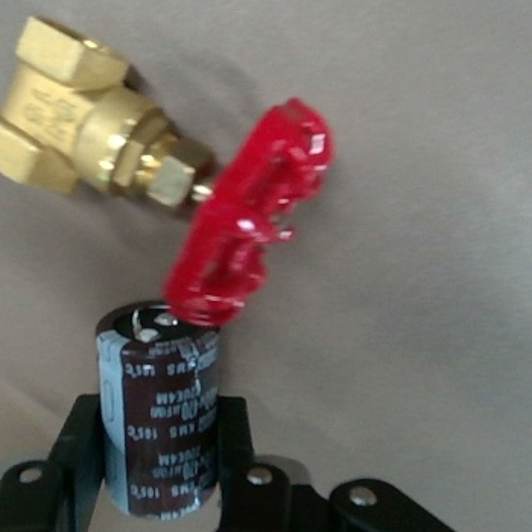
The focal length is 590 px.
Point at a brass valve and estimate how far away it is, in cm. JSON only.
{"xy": [163, 183], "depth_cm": 12.6}
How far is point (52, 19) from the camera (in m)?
0.143
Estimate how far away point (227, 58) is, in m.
0.142
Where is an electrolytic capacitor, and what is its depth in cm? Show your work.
Location: (157, 409)
Endpoints: (158, 301), (158, 519)
Size in pixels = 519 − 301 = 218 px
Physical size ≈ 5.3 cm
Depth = focal length × physical size / size in pixels = 590 × 5.3 / 218 = 14.3 cm
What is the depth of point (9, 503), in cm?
10.7
